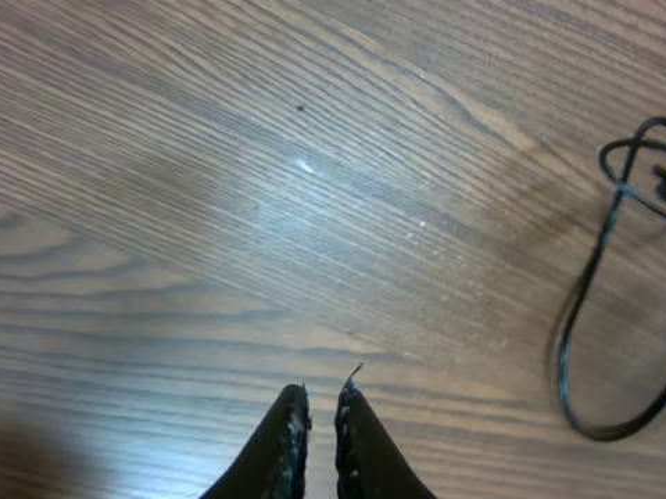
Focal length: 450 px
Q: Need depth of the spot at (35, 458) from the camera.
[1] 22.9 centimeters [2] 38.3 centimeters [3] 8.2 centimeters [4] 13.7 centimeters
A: [1] 22.9 centimeters
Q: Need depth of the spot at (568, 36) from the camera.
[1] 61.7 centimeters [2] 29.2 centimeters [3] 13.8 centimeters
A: [2] 29.2 centimeters
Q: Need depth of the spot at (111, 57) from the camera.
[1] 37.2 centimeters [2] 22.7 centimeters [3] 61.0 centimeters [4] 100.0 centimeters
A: [2] 22.7 centimeters
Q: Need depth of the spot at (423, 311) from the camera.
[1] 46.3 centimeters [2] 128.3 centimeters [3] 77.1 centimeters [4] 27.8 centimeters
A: [4] 27.8 centimeters
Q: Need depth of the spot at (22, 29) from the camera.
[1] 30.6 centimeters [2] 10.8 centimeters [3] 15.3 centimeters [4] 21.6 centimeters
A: [4] 21.6 centimeters
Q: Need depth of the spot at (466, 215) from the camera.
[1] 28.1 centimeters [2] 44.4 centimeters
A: [1] 28.1 centimeters
